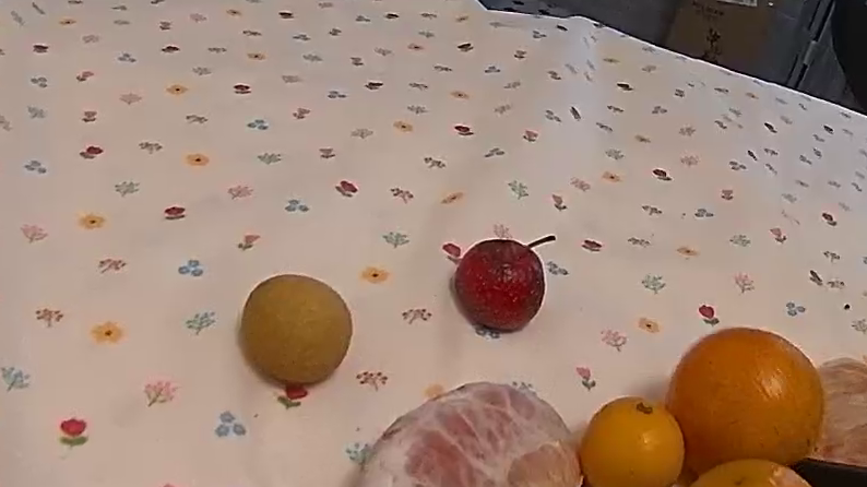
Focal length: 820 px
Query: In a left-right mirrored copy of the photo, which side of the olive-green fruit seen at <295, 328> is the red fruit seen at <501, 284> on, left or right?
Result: Left
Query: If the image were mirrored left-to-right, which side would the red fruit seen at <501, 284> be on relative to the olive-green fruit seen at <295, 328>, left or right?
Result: Left
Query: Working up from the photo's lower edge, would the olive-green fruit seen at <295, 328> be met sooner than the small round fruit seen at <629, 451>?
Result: No
